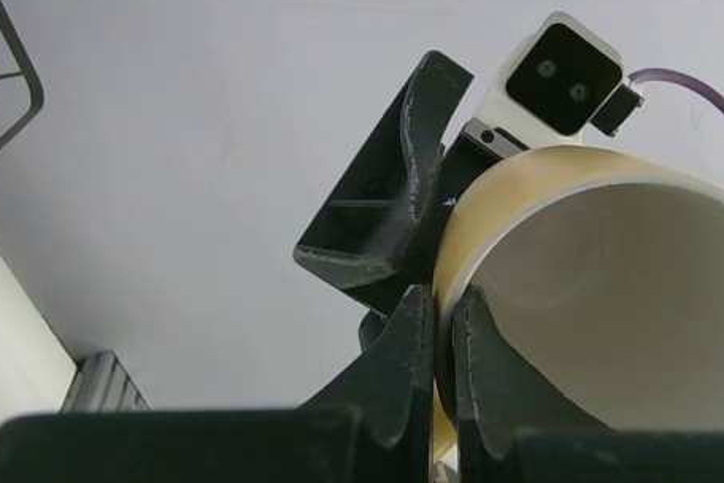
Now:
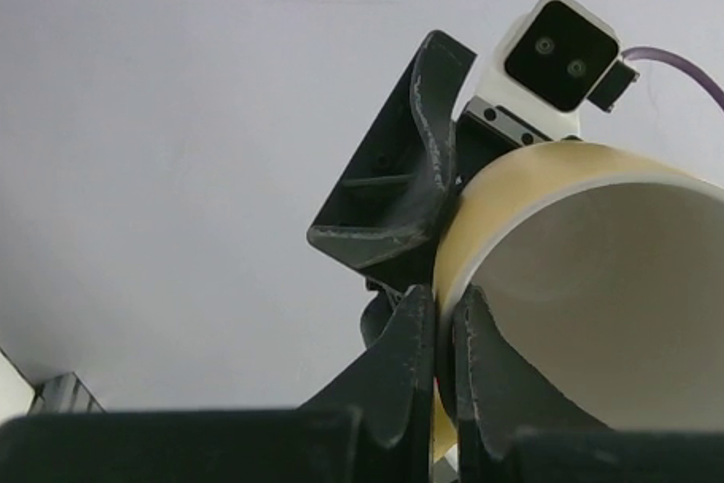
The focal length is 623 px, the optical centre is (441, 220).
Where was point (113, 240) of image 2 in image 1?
[159, 226]
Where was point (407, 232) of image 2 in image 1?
moved
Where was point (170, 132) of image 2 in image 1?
[222, 127]
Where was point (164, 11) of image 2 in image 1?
[226, 11]
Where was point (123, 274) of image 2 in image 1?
[166, 259]
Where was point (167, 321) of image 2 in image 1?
[204, 308]
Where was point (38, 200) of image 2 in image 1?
[93, 184]
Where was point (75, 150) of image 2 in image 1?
[131, 137]
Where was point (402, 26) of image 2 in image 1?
[452, 37]
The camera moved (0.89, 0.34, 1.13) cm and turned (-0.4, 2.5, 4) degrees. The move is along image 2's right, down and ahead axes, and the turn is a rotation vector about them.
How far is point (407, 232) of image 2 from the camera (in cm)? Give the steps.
Match in image 1: it moved, so can't triangulate
Depth ~ 16.8 cm
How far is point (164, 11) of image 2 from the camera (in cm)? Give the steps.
Match in image 1: (226, 11)
Lens distortion: small
Without the rotation = (226, 11) rotated by (0.4, -2.5, -4) degrees = (180, 19)
Shift in x = 180 - 164 = 16 px
Pixels from centre = 180 - 441 = -261 px
Depth = (focal length * move right - pixels from centre * move ahead) / shift = (623 * 0.89 - (-261) * 1.13) / 16 = (554.47 - (-294.93)) / 16 = 849.4 / 16 = 53.1 cm
